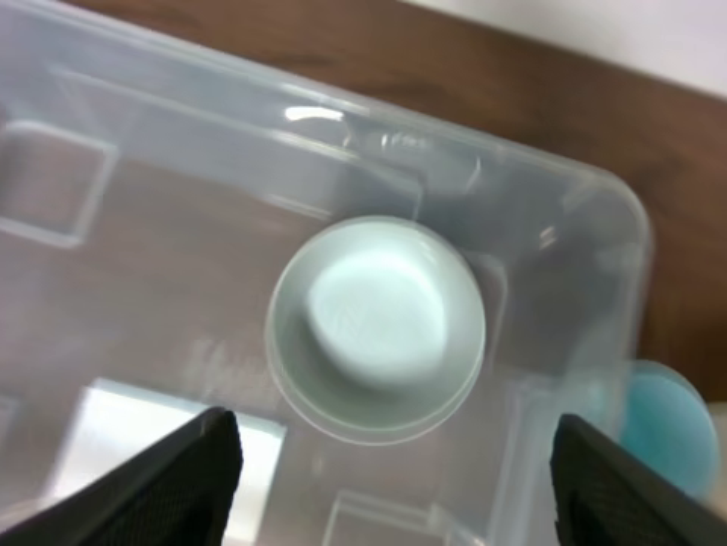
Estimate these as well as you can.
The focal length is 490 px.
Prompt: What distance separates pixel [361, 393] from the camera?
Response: The z-distance from the camera to pixel [361, 393] is 28.3 cm.

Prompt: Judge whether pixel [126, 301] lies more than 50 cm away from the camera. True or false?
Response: false

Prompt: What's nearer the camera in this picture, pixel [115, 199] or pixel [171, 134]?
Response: Comparing pixel [115, 199] and pixel [171, 134], the smaller distance from the camera belongs to pixel [171, 134].

